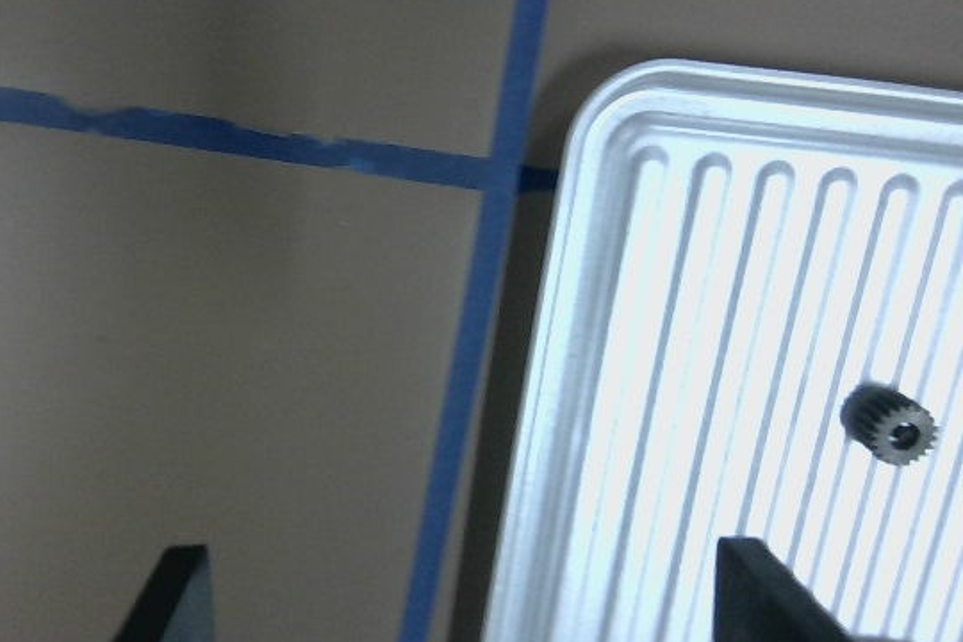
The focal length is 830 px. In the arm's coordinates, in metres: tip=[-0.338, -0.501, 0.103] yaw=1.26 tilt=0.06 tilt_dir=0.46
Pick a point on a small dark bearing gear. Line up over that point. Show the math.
Small dark bearing gear: at (881, 419)
Where the gripper would land: (419, 389)
Offset right in the image ~ 0.144 m
Offset up in the image ~ -0.011 m
Image right, in the arm's axes = (cos(yaw), sin(yaw)) = (cos(1.26), sin(1.26)) = (0.306, 0.952)
Image up, in the arm's axes = (-sin(yaw), cos(yaw)) = (-0.952, 0.306)
Move = offset right * image right + offset up * image up = 0.144 * (0.306, 0.952) + (-0.011) * (-0.952, 0.306) = (0.055, 0.134) m
Target = tip + move = (-0.338, -0.501) + (0.055, 0.134) = (-0.283, -0.367) m
Length of the move = sqrt(0.055**2 + 0.134**2) = 0.145 m
Lined up already (within 0.02 m)? 0.145 >= 0.02, so no
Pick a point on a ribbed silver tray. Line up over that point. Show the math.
Ribbed silver tray: at (755, 259)
Where the gripper would land: (419, 389)
Offset right in the image ~ 0.105 m
Offset up in the image ~ 0.039 m
Image right, in the arm's axes = (cos(yaw), sin(yaw)) = (cos(1.26), sin(1.26)) = (0.306, 0.952)
Image up, in the arm's axes = (-sin(yaw), cos(yaw)) = (-0.952, 0.306)
Move = offset right * image right + offset up * image up = 0.105 * (0.306, 0.952) + 0.039 * (-0.952, 0.306) = (-0.005, 0.112) m
Target = tip + move = (-0.338, -0.501) + (-0.005, 0.112) = (-0.343, -0.389) m
Length of the move = sqrt((-0.005)**2 + 0.112**2) = 0.112 m
Lined up already (within 0.02 m)? 0.112 >= 0.02, so no
